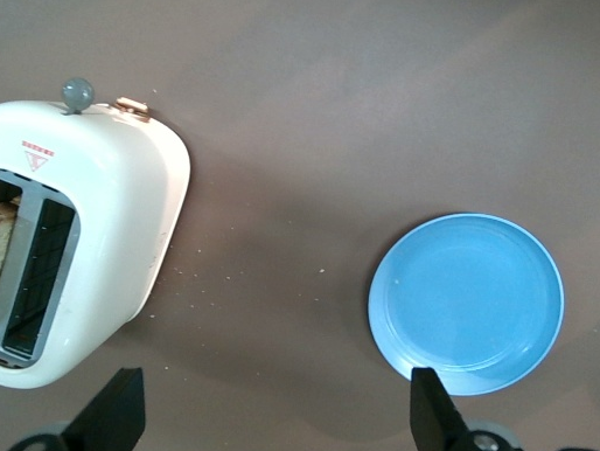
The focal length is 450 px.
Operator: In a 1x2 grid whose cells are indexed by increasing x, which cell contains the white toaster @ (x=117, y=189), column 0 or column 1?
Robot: column 0
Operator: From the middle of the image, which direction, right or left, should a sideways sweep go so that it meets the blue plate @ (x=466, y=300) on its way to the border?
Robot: right
